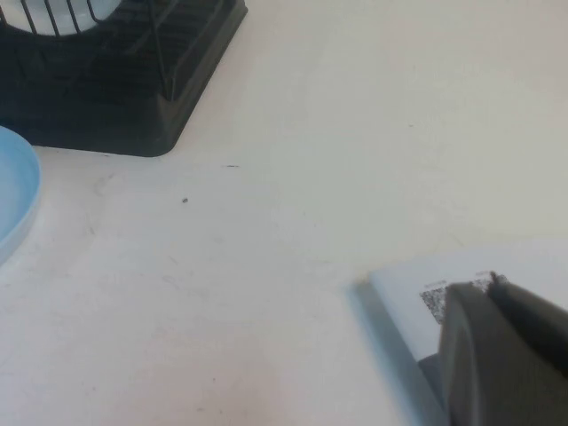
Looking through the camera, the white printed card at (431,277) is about 28.2 cm away.
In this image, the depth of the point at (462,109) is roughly 42.5 cm.
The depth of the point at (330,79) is 46.8 cm.
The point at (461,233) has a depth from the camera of 31.5 cm.
